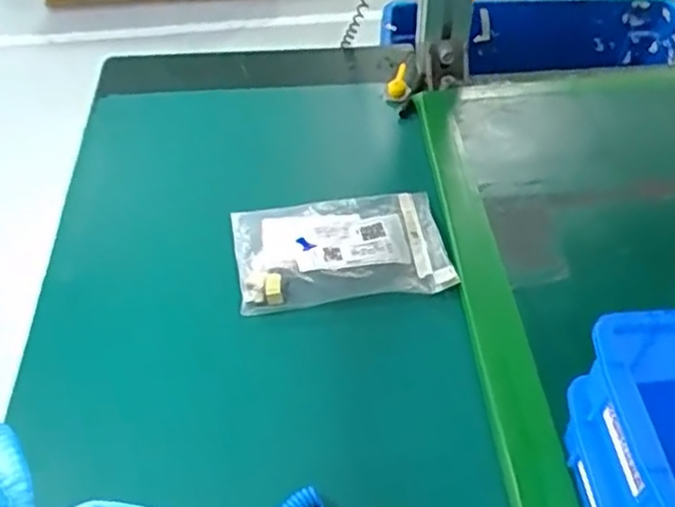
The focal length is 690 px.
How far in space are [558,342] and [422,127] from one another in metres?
0.215

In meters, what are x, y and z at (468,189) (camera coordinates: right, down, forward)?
(0.094, -0.046, 0.488)

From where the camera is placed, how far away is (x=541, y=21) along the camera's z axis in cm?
95.2

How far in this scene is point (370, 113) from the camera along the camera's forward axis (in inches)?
24.97

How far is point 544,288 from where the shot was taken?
44.8 centimetres

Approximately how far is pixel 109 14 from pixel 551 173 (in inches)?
40.13

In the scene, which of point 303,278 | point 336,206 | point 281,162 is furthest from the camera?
point 281,162

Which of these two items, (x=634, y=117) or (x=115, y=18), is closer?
(x=634, y=117)

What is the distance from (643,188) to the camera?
491 mm

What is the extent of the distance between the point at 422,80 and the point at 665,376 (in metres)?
0.356

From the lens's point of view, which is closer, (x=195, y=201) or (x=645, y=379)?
(x=645, y=379)

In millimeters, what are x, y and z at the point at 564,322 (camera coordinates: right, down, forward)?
(145, 44, 439)

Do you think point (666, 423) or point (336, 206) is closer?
point (666, 423)

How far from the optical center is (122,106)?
1.951ft

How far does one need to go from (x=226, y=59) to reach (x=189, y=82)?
0.054m

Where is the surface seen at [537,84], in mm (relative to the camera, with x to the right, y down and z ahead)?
(167, -141, 573)

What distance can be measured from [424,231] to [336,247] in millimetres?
64

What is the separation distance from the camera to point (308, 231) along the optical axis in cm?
47.5

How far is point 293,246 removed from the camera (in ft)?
1.530

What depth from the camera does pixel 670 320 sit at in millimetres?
302

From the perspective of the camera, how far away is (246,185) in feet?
2.360

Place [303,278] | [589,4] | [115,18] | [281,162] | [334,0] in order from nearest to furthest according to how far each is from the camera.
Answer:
[303,278], [281,162], [589,4], [115,18], [334,0]

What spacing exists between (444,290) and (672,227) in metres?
0.162
